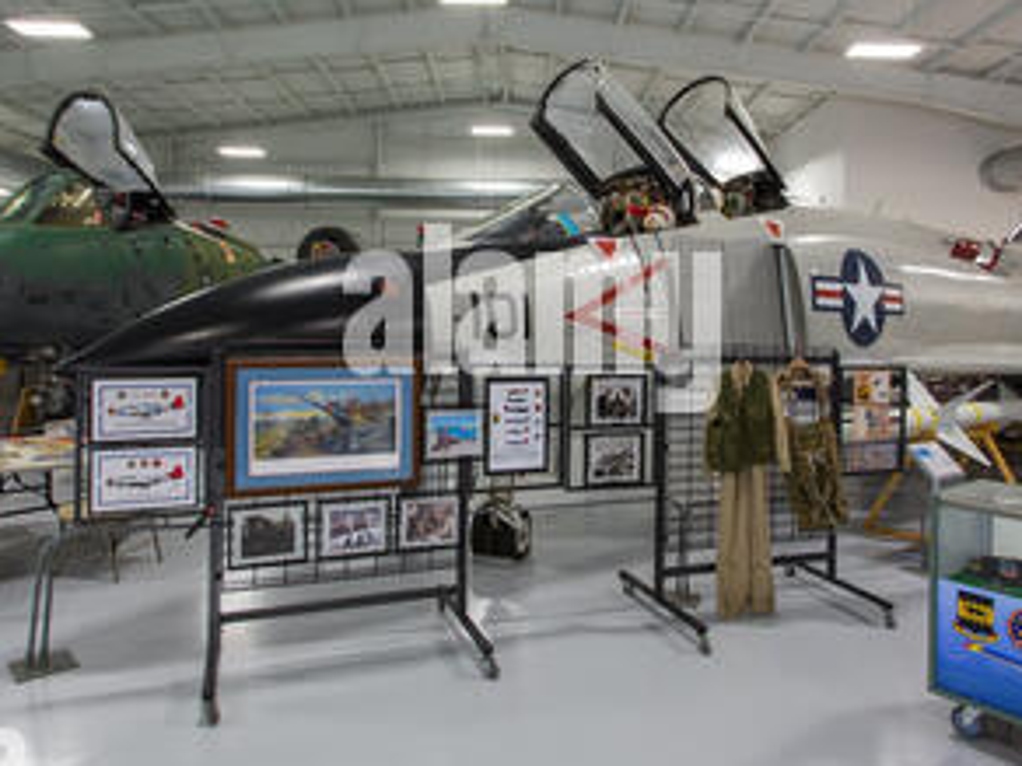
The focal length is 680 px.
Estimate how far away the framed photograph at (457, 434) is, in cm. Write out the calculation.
Edge pixels: (424, 434), (482, 434)
True span ~ 30.2 cm
Apparent span = 482 - 424 = 58 px
Depth = focal length * true span / apparent span = 680 * 30.2 / 58 = 354.1 cm
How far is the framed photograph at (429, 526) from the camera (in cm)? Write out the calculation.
Edge pixels: (398, 523), (460, 523)
True span ~ 32.0 cm
Apparent span = 460 - 398 = 62 px
Depth = focal length * true span / apparent span = 680 * 32.0 / 62 = 351.0 cm
